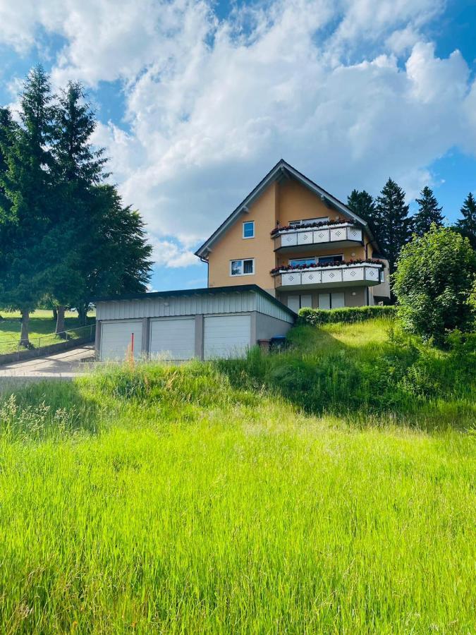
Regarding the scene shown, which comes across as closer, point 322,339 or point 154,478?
point 154,478

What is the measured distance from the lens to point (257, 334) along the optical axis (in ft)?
53.0

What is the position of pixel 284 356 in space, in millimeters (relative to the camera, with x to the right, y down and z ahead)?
(1661, 1396, 12742)

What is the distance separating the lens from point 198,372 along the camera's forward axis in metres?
11.0

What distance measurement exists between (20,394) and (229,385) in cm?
535

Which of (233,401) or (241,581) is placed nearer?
(241,581)

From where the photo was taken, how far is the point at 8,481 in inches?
142

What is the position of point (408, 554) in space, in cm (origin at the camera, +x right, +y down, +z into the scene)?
(125, 173, 261)

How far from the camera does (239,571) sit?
2383 millimetres

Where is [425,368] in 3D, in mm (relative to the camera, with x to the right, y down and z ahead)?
(5679, 1548, 10812)

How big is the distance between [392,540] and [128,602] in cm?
198

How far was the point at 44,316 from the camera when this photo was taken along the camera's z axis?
45344 mm

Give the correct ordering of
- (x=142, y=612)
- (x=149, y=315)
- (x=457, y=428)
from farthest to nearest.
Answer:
1. (x=149, y=315)
2. (x=457, y=428)
3. (x=142, y=612)

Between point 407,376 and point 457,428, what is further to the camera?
point 407,376

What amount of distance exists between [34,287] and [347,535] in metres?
26.0

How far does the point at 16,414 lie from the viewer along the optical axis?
7086 millimetres

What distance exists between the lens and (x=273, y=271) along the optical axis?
2795cm

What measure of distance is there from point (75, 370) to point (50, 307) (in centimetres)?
2095

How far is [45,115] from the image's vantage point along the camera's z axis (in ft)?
87.4

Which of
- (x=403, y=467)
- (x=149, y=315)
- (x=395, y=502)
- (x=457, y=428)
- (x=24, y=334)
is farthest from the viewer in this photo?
(x=24, y=334)

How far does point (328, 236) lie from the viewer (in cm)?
2697

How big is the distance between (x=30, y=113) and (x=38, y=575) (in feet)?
105

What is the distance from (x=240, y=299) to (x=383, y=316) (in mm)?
9999
